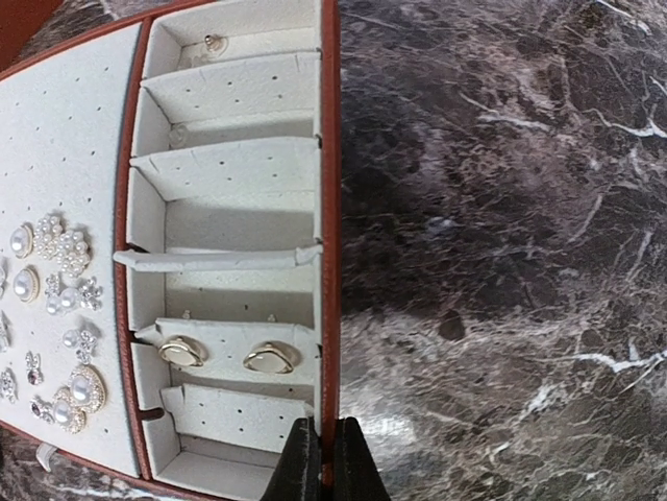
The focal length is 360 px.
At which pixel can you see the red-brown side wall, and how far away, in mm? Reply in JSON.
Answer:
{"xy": [329, 158], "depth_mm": 80}

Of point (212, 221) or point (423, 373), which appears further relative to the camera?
point (423, 373)

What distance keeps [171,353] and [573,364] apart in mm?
218

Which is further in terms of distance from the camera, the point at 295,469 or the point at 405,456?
the point at 405,456

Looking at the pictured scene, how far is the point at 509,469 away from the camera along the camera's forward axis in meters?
0.176

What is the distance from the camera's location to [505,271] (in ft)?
0.591

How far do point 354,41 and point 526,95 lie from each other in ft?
0.363

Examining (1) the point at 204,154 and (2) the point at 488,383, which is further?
(2) the point at 488,383

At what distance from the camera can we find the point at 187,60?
9.7cm

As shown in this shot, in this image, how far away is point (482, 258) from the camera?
181 mm

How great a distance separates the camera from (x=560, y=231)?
178 mm

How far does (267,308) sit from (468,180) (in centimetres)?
14.0

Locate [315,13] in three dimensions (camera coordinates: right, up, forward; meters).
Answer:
(-0.002, 0.064, 0.082)

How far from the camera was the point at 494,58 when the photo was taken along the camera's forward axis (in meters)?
0.183

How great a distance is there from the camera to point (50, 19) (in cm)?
20.7

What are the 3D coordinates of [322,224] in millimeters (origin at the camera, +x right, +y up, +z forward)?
(0, 6, 80)

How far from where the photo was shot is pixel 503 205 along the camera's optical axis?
0.594 feet

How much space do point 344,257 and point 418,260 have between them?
0.039 meters
